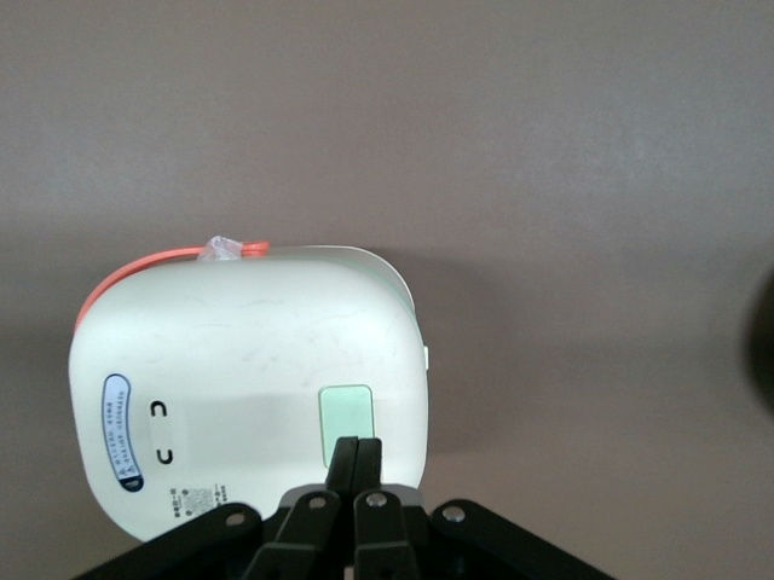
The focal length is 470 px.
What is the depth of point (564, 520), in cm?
43.3
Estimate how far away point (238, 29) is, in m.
0.374
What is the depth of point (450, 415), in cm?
42.0
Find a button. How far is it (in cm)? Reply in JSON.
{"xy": [345, 417], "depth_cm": 22.8}
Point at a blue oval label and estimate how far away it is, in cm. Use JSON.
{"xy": [115, 430], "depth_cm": 23.2}
